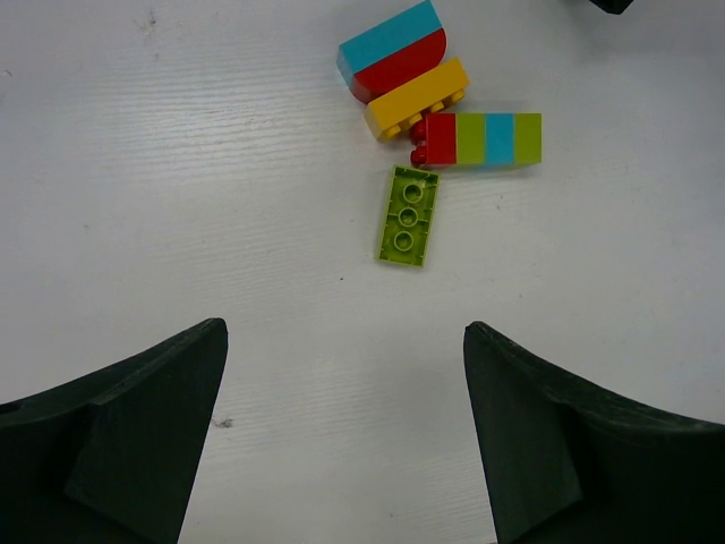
- If the gripper must move away from the yellow brick near x=417, y=99, should it shift right or left in this view?
(A) right (B) left
- (B) left
- Would you disagree or agree with calling it a mistake to say the yellow brick near x=417, y=99 is left of the gripper from the camera's view?
(A) disagree (B) agree
- (B) agree
